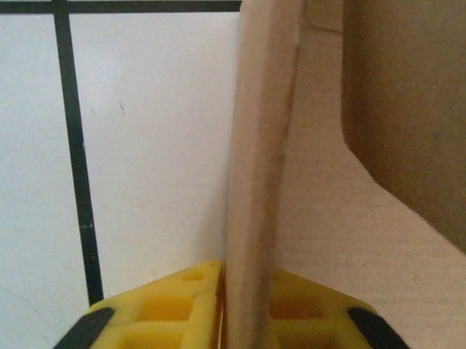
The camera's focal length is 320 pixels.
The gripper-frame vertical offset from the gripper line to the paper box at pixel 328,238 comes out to 5 millimeters up.
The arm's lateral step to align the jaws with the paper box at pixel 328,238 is 32 millimeters right.
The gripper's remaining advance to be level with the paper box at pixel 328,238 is 11 millimeters.
